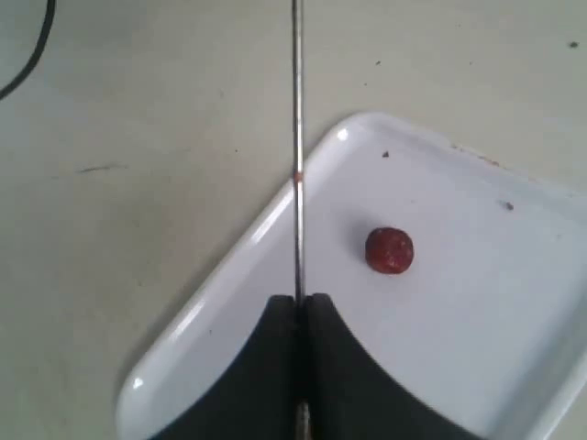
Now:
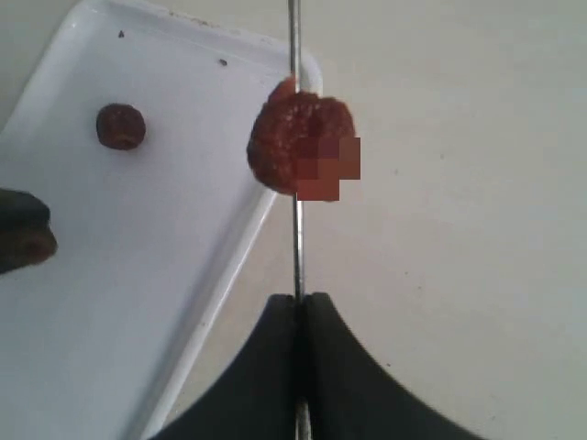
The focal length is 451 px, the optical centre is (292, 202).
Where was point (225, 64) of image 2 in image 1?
[511, 208]
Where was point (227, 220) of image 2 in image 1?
[507, 388]
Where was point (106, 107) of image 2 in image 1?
[383, 229]
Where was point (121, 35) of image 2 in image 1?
[386, 155]
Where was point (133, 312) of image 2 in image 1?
out of view
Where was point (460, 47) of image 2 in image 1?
out of view
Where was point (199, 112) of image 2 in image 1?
[475, 252]
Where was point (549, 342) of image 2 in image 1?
out of view
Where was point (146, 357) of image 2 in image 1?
out of view
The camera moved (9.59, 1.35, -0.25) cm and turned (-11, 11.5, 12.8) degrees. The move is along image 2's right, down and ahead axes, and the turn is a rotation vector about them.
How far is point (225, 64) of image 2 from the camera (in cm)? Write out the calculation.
Match in image 1: (511, 208)
Lens distortion: small
Without the rotation = (511, 208) rotated by (11, -11.5, -12.8) degrees = (399, 87)
Parallax in x = 399 - 225 = 174 px
Pixels from centre = 399 - 292 = 107 px
Depth = (focal length · move right - pixels from centre · move ahead) / parallax = (451 · 9.59 - 107 · (-0.25)) / 174 = (4325.09 - (-26.75)) / 174 = 4351.84 / 174 = 25.0 cm
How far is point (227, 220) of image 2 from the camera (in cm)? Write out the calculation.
Match in image 1: (507, 388)
Lens distortion: small
Without the rotation = (507, 388) rotated by (11, -11.5, -12.8) degrees = (420, 248)
Parallax in x = 420 - 227 = 193 px
Pixels from centre = 420 - 292 = 128 px
Depth = (focal length · move right - pixels from centre · move ahead) / parallax = (451 · 9.59 - 128 · (-0.25)) / 193 = (4325.09 - (-32)) / 193 = 4357.09 / 193 = 22.6 cm
